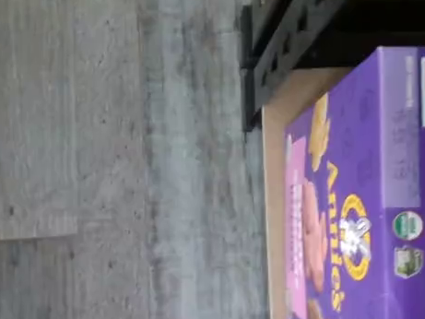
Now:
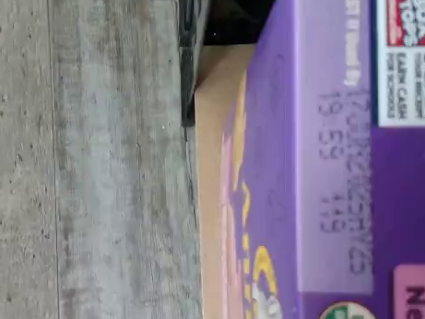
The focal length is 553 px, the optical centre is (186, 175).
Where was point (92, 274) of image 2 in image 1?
[174, 246]
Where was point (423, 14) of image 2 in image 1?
out of view
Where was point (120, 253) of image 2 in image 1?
[195, 230]
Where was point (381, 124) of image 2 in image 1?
[423, 126]
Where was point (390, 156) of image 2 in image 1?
out of view
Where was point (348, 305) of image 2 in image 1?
[408, 213]
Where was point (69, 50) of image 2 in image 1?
[155, 72]
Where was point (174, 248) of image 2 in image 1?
[237, 227]
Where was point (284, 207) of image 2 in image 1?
[372, 168]
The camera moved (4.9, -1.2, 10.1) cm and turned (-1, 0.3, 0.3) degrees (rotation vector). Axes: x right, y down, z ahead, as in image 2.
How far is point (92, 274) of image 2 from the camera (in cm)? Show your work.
Match in image 1: (174, 246)
Lens distortion: small
Without the rotation = (174, 246) rotated by (1, -0.3, -0.3) degrees = (171, 236)
Parallax in x = 171 − 92 = 79 px
Pixels from centre = 171 − 186 = -15 px
Depth = (focal length × move right − pixels from centre × move ahead) / parallax = (553 × 4.9 − (-15) × 10.1) / 79 = (2709.7 − (-151.5)) / 79 = 2861.2 / 79 = 36.2 cm
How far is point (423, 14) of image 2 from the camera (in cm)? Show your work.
Match in image 1: out of view, so can't triangulate
Depth ≈ 9.6 cm
